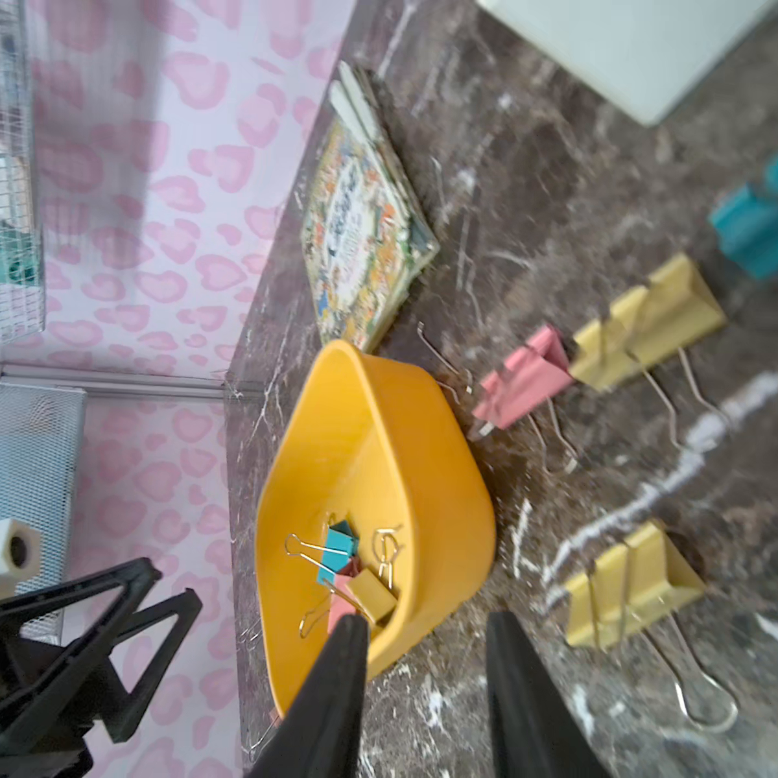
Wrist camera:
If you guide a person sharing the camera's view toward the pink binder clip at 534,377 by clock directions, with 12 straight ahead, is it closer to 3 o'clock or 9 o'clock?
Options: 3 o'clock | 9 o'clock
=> 3 o'clock
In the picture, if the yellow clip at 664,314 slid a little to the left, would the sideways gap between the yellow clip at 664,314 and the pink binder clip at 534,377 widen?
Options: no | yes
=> no
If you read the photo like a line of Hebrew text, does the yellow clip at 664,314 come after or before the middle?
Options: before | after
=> before
